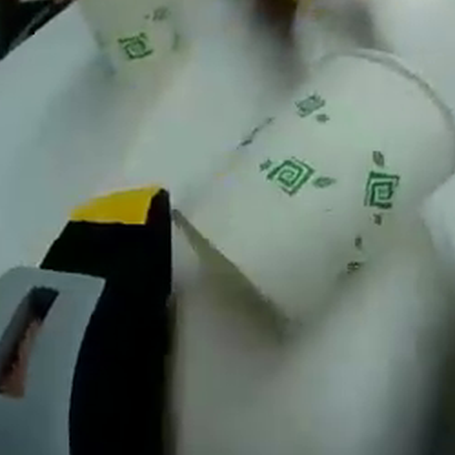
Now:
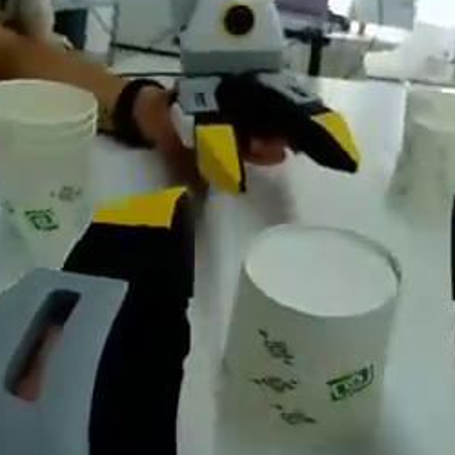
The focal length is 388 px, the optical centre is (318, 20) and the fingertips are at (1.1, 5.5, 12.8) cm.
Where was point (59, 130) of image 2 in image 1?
out of view
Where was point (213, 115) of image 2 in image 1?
out of view
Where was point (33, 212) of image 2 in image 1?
[127, 39]
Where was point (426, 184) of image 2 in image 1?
out of view
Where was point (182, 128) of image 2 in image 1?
out of view
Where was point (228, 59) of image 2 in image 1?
out of view
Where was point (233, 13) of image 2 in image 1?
out of view
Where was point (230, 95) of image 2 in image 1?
out of view
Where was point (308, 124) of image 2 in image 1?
out of view
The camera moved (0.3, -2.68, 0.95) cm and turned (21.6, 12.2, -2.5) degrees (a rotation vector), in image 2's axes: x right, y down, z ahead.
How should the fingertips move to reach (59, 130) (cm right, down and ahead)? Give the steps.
In image 1: out of view, so can't triangulate
Depth by eye ≈ 14.3 cm
Right of the camera ≈ -11.9 cm
Down from the camera ≈ 5.1 cm
From the fingertips = (right, down, depth) - fingertips = (-11.9, 5.1, 14.3) - (1.1, 5.5, 12.8) = (-13.0, -0.4, 1.5) cm
Between the fingers? no
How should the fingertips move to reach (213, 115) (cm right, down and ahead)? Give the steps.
In image 1: out of view, so can't triangulate
Depth by eye ≈ 22.2 cm
Right of the camera ≈ -6.3 cm
Down from the camera ≈ 5.8 cm
From the fingertips = (right, down, depth) - fingertips = (-6.3, 5.8, 22.2) - (1.1, 5.5, 12.8) = (-7.4, 0.3, 9.4) cm
Between the fingers? no
